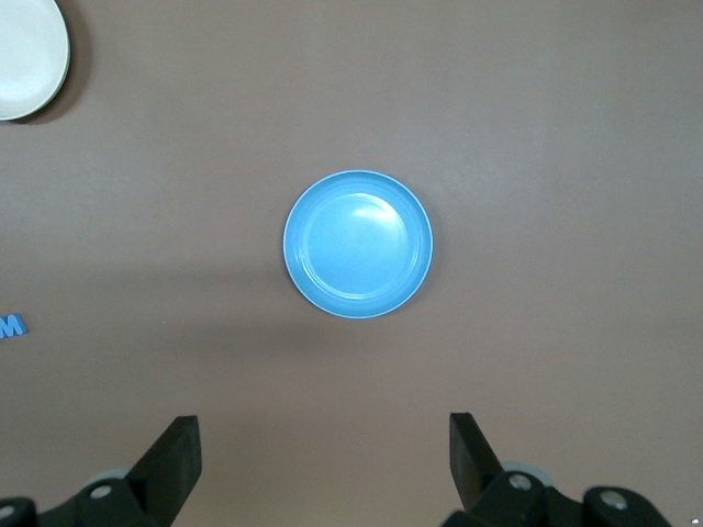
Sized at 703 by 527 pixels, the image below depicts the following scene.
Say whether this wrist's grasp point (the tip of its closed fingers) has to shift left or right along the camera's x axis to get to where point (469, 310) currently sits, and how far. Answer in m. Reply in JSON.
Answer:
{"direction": "right", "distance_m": 0.172}

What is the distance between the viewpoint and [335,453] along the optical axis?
0.625 m

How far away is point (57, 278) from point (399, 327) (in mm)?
497

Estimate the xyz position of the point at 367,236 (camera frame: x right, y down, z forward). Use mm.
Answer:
(18, -39, 578)

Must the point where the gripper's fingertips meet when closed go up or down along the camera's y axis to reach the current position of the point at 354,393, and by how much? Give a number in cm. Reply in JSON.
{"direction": "down", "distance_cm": 12.5}

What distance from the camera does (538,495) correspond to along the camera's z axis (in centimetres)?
9.9

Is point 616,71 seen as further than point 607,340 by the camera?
No

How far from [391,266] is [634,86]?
1.286ft

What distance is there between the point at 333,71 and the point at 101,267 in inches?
16.72

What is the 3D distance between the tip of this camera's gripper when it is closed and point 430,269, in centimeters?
44.0

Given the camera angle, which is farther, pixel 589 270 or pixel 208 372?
pixel 208 372

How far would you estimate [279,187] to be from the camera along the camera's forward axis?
580 millimetres

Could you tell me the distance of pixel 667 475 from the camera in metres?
0.609

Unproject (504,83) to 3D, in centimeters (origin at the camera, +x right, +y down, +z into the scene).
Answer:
(19.7, -23.8, 55.3)

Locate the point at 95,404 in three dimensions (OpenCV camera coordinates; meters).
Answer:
(-0.388, 0.209, 0.631)

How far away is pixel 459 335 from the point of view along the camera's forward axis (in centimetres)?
59.6

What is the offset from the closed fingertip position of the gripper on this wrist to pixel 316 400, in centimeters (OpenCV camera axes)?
(-4.3, 13.6, 45.2)

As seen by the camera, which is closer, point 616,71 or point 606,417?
point 616,71

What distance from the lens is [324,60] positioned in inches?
21.98

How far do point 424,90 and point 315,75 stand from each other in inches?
5.72

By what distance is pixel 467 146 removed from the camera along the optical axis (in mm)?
565

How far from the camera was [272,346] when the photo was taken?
0.608 metres

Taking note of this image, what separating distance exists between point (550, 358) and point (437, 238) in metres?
0.234

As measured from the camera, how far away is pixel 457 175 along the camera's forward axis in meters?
0.569

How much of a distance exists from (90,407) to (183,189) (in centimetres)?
36.0
